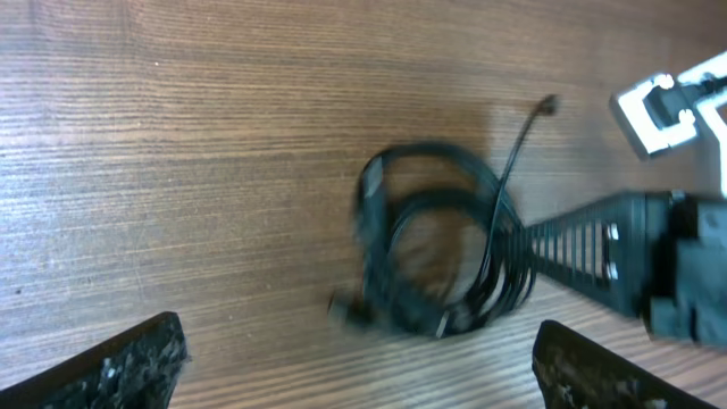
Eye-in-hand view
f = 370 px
Measured from the camera, the surface at x=577, y=259 is 21.7cm away.
The scene depth at the surface at x=251, y=325 is 21.0cm.
From where the picture was taken, the surface at x=599, y=158 is about 31.3cm away.
